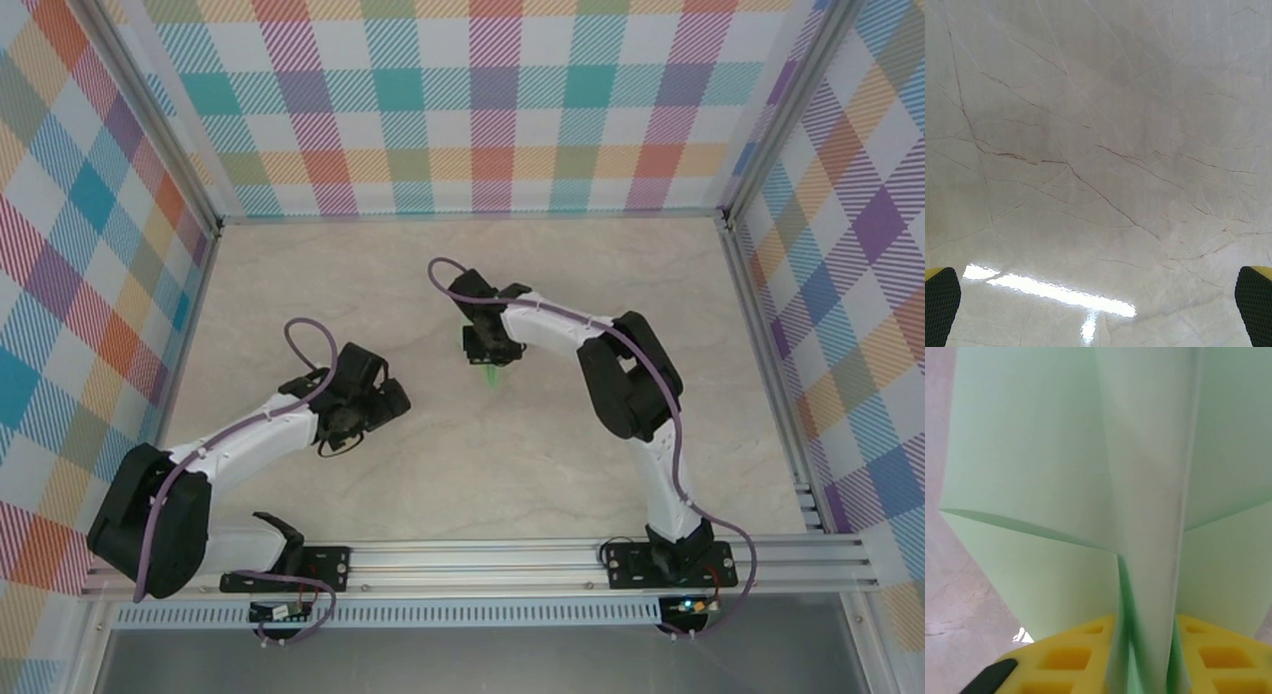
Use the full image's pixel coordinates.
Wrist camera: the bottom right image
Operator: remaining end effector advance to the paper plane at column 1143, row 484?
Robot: 0.7 inches
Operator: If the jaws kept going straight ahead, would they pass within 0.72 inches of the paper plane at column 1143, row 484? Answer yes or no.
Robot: no
